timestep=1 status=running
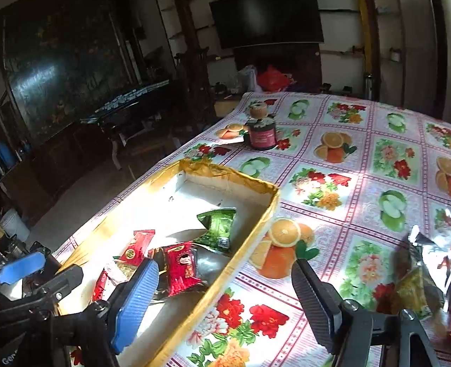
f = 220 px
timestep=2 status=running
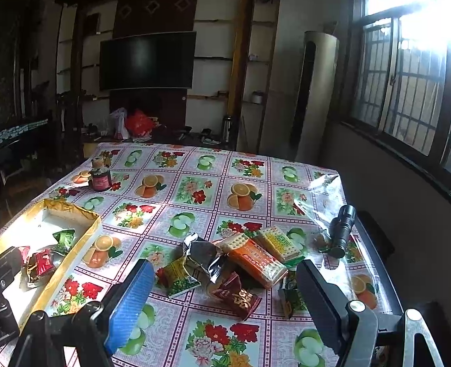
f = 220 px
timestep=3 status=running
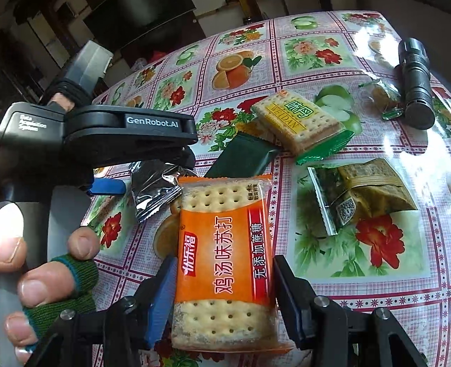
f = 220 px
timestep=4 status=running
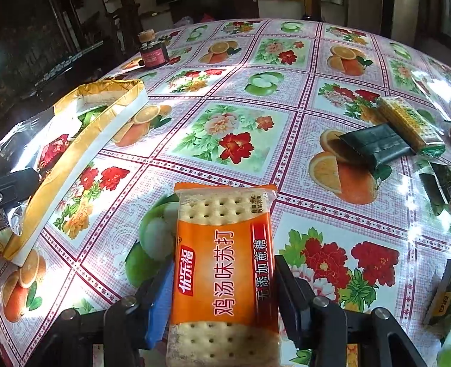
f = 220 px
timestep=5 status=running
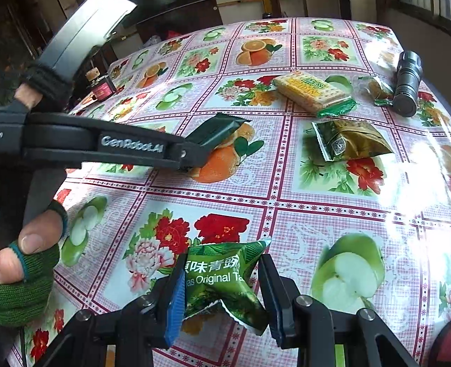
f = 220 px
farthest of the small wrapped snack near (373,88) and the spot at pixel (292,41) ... The spot at pixel (292,41)
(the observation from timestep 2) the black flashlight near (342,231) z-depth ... 42 centimeters
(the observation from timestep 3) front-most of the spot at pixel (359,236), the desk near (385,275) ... The desk near (385,275)
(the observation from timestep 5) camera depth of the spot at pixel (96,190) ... 22 centimeters
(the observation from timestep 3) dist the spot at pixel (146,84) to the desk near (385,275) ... 50 centimeters
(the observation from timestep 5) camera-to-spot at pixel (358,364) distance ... 4 centimeters
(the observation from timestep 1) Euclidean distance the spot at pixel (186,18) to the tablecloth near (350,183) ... 300 centimeters
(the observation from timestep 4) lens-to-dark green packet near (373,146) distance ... 17 centimeters
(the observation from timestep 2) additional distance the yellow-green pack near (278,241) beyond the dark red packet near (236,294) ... 13 centimeters
